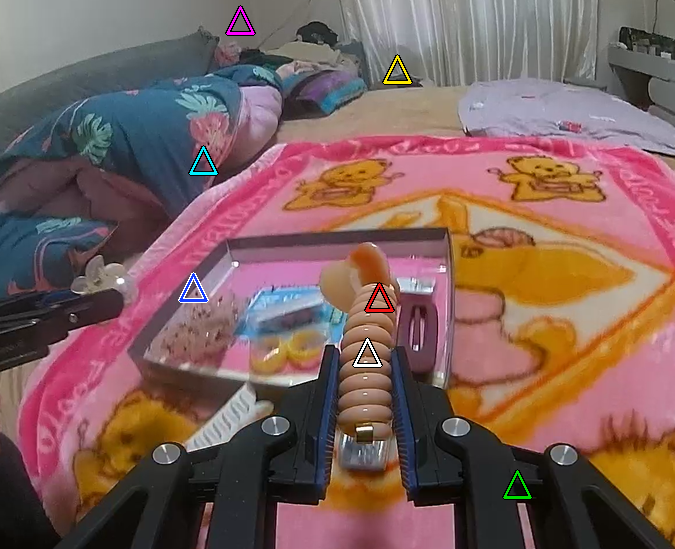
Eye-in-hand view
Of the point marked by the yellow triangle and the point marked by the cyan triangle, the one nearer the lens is the point marked by the cyan triangle.
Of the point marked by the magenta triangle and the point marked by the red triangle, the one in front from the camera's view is the point marked by the red triangle.
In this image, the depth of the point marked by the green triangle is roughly 5.8 cm.
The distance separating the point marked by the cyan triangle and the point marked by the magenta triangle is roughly 246.7 cm.
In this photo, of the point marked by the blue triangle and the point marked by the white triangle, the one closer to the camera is the point marked by the white triangle.
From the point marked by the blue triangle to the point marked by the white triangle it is 36.1 cm.
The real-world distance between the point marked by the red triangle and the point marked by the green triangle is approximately 8.7 cm.
